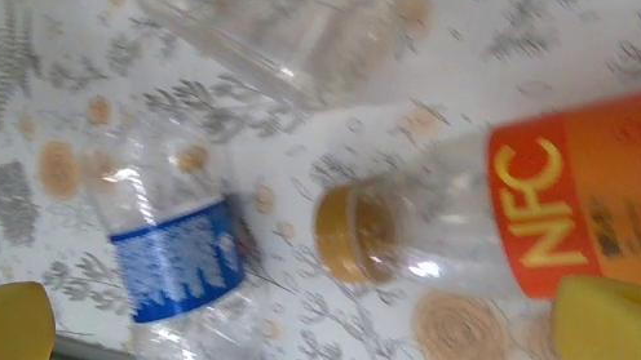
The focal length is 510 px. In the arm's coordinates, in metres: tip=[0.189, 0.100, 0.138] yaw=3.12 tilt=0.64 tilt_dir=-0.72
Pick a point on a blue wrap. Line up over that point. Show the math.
Blue wrap: pixel (178, 274)
Where the gripper would land: (452, 190)
Error right in the image ≈ -0.107 m
Error up in the image ≈ -0.039 m
Image right, in the arm's axes = (cos(yaw), sin(yaw)) = (cos(3.12), sin(3.12)) = (-1.000, 0.022)
Image up, in the arm's axes = (-sin(yaw), cos(yaw)) = (-0.022, -1.000)
Move = error right * image right + error up * image up = -0.107 * (-1.000, 0.022) + (-0.039) * (-0.022, -1.000) = (0.108, 0.037) m
New position = tip + move = (0.189, 0.100) + (0.108, 0.037) = (0.297, 0.137) m
Length of the move = sqrt(0.108^2 + 0.037^2) = 0.114 m
Lined up already (within 0.02 m)? 0.114 >= 0.02, so no
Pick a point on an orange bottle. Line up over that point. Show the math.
Orange bottle: pixel (584, 196)
Where the gripper would land: (452, 190)
Error right in the image ≈ 0.046 m
Error up in the image ≈ 0.010 m
Image right, in the arm's axes = (cos(yaw), sin(yaw)) = (cos(3.12), sin(3.12)) = (-1.000, 0.022)
Image up, in the arm's axes = (-sin(yaw), cos(yaw)) = (-0.022, -1.000)
Move = error right * image right + error up * image up = 0.046 * (-1.000, 0.022) + 0.010 * (-0.022, -1.000) = (-0.046, -0.009) m
New position = tip + move = (0.189, 0.100) + (-0.046, -0.009) = (0.143, 0.091) m
Length of the move = sqrt((-0.046)^2 + (-0.009)^2) = 0.047 m
Lined up already (within 0.02 m)? 0.047 >= 0.02, so no
